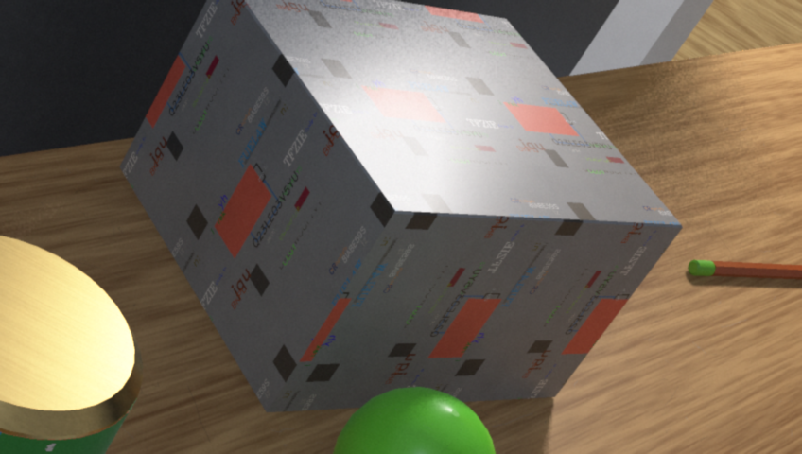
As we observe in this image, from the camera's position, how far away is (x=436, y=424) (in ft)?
1.850

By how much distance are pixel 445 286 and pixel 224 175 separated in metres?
0.094

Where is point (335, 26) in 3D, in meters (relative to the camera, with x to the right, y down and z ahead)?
(-0.025, -0.077, 0.655)

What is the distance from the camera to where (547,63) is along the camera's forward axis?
141.6cm

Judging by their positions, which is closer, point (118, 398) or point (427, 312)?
point (118, 398)

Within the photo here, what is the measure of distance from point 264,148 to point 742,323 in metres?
0.337

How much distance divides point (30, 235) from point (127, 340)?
233 millimetres

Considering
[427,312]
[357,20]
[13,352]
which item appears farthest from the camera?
[357,20]

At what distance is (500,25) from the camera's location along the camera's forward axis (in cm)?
73.8

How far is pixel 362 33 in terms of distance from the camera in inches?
26.06

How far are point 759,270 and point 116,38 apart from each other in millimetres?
377

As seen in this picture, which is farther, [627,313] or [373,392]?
[627,313]

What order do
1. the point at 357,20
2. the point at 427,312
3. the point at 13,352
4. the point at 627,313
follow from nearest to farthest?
the point at 13,352
the point at 427,312
the point at 357,20
the point at 627,313

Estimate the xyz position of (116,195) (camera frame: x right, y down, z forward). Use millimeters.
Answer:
(-112, -12, 675)

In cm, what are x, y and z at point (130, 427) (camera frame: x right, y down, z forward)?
(-9.1, 6.7, 57.4)

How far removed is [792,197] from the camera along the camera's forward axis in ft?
3.359

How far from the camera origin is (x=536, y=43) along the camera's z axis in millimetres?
1373

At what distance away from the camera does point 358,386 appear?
63.4 centimetres

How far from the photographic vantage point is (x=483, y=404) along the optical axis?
0.690 m

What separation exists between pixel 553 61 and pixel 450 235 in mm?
847

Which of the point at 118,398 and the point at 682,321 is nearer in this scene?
the point at 118,398

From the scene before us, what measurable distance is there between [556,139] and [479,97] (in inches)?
1.37

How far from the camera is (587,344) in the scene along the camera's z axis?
27.60 inches
